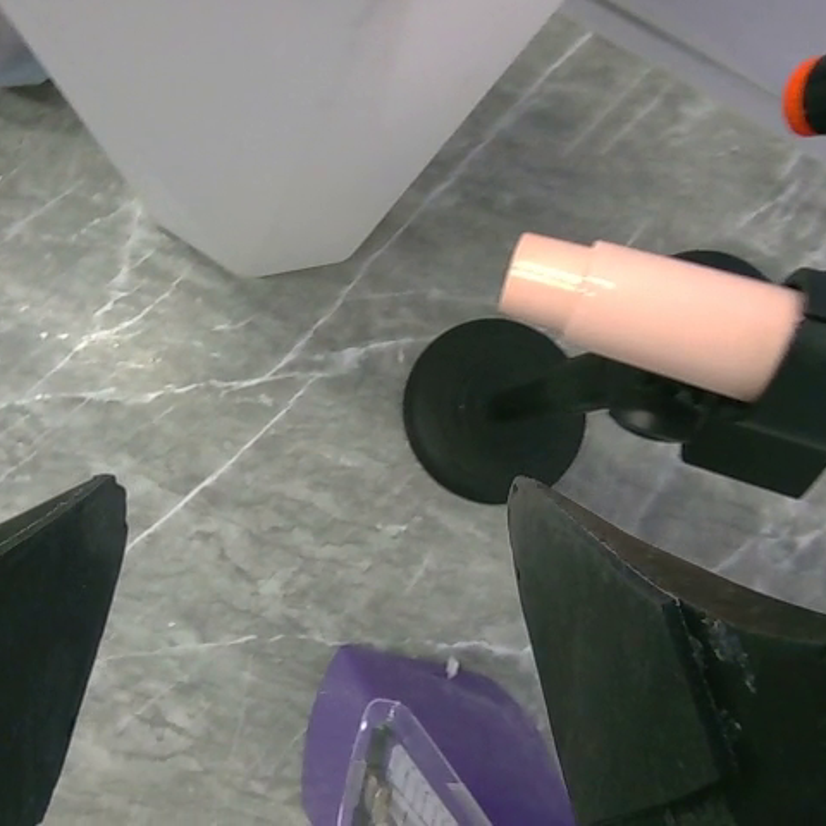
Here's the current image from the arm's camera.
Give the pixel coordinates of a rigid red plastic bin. I don't see the rigid red plastic bin anywhere in the frame.
Measured only along the gripper's pointing direction, how far away from the fingertips is the bin seen at 277,121? Tell me briefly. Estimated 10.1 centimeters.
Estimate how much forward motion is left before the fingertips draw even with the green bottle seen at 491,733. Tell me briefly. I can't spot any green bottle.
